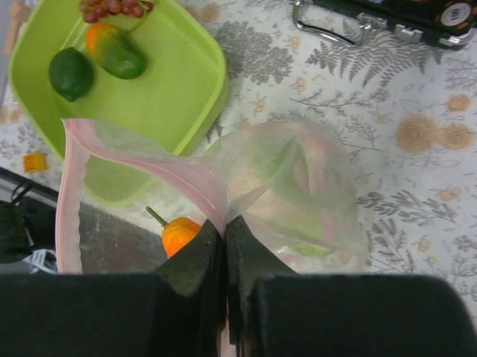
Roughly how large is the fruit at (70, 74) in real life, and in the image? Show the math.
Physical span ≈ 7.2 cm
Edge pixels: (55, 90), (86, 58)
Span in pixels = √((86 − 55)² + (90 − 58)²) = 45 px
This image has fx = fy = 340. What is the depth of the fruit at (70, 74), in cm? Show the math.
Depth = focal length × physical span / span in pixels = 340 × 7.2 / 45 = 54.4 cm
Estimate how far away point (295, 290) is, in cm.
3.3
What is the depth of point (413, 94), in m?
0.40
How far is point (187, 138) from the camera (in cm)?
42.2
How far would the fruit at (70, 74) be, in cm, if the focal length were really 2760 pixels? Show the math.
Depth = focal length × physical span / span in pixels = 2760 × 7.2 / 45 = 441.6 cm
